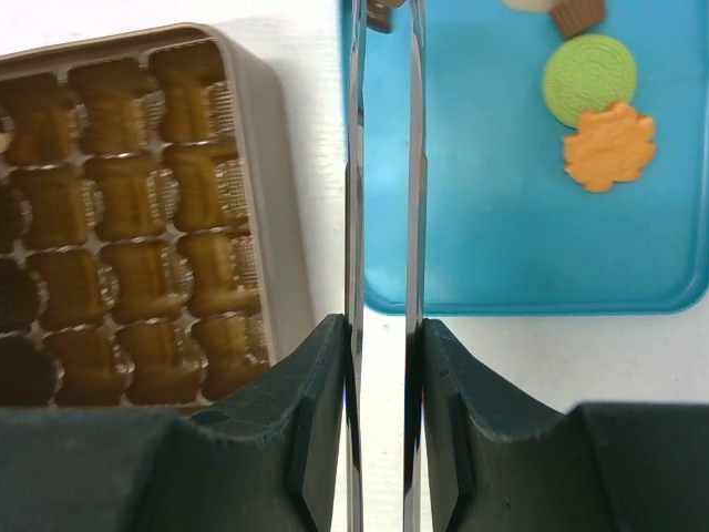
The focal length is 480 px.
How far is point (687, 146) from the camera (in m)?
0.239
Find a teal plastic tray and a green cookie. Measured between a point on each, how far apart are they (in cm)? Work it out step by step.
Teal plastic tray: pixel (543, 248), depth ≈ 25.5 cm
Green cookie: pixel (589, 77), depth ≈ 23.0 cm
Gap across the image ≈ 8.3 cm
Depth gap = 25.5 − 23.0 = 2.5 cm
Total distance = √(gap across the image² + depth gap²) = √(8.3² + 2.5²) = 8.7 cm
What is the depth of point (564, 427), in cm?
3.7
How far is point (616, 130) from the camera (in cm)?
22.2
